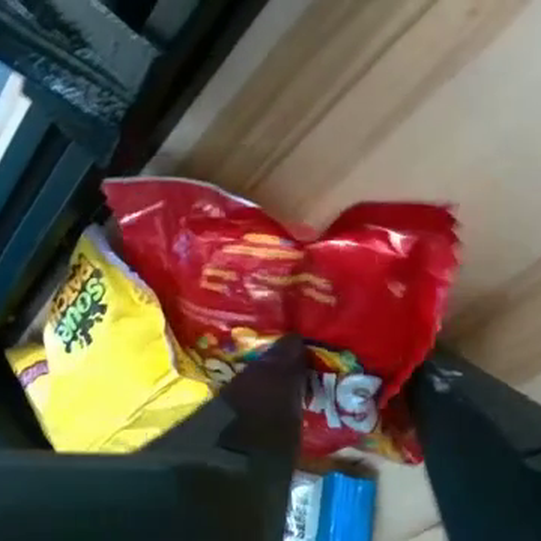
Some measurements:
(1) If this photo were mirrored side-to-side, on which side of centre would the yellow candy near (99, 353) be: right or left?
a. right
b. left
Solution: a
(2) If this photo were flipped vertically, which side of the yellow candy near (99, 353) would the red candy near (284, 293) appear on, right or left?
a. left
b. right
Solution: b
